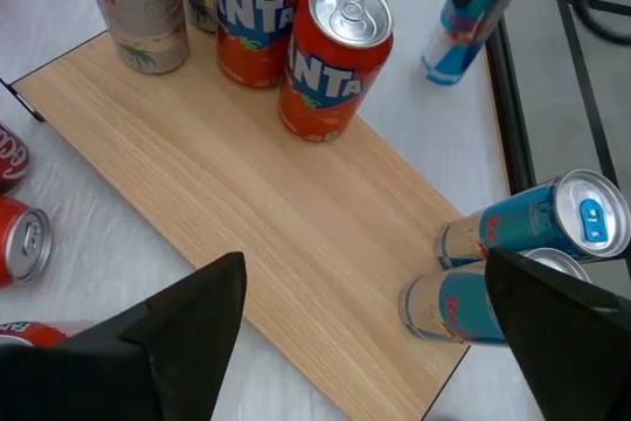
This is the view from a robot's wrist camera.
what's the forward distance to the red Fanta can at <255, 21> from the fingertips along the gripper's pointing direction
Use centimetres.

18.8 cm

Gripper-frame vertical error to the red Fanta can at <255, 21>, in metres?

0.085 m up

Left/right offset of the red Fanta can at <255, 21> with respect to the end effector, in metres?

0.061 m left

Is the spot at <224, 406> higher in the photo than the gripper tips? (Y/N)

N

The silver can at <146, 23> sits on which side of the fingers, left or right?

Left

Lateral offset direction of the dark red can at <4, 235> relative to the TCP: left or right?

Left

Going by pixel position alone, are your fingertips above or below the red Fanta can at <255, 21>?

Below

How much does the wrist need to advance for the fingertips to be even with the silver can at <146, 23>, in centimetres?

19.6 cm

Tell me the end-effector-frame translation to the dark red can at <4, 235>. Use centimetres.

22.5 cm left, 4.8 cm down and 13.0 cm forward

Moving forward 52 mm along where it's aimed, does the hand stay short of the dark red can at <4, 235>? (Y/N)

Y

